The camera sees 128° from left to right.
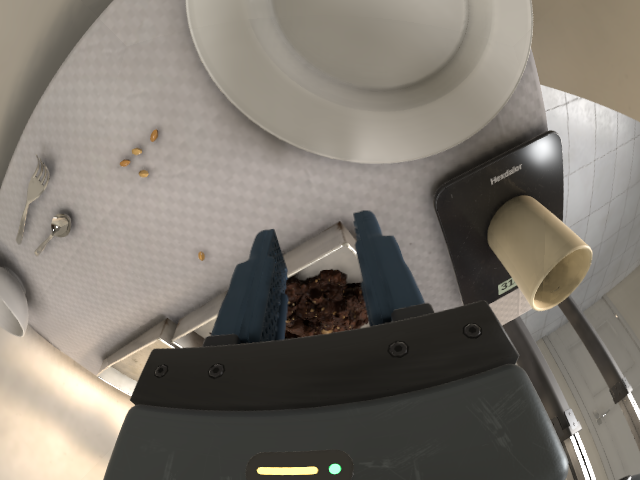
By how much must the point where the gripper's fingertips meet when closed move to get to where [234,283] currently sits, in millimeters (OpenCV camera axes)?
(-34, 16, -43)

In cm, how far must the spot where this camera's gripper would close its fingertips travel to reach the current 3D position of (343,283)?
15.3

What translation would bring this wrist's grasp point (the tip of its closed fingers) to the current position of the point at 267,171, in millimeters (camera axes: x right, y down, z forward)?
(-45, -61, 87)

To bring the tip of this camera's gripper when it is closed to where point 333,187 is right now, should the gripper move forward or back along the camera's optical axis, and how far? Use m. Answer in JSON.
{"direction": "forward", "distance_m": 0.101}

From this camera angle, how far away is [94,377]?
1.613 feet

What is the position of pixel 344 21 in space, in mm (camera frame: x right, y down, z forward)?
(18, -160, 166)

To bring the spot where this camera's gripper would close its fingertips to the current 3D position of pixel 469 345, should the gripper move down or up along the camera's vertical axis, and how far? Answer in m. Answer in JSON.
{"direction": "down", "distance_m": 0.021}

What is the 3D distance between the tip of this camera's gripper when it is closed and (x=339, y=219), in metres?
0.12

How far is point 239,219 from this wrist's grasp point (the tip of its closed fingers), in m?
0.14

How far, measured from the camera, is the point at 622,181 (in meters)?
1.10

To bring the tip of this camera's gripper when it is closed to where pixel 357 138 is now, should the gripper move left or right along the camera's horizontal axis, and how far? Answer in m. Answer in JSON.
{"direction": "right", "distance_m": 0.029}

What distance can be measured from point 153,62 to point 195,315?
0.29m

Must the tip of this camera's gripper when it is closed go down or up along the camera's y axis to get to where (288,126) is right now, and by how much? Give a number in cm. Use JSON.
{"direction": "up", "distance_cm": 8.4}

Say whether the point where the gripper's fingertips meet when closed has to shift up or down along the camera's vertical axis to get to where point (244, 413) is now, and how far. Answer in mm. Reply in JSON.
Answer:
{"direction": "down", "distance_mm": 34}

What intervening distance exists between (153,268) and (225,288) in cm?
9.1

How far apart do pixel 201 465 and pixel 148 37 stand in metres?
0.26

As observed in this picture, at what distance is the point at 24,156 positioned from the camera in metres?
0.19

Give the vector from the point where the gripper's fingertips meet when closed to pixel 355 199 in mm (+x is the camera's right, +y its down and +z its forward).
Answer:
(34, -39, 109)

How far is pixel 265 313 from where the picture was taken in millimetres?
98

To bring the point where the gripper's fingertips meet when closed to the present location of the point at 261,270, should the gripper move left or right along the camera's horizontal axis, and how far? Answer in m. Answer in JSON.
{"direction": "left", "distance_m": 0.023}
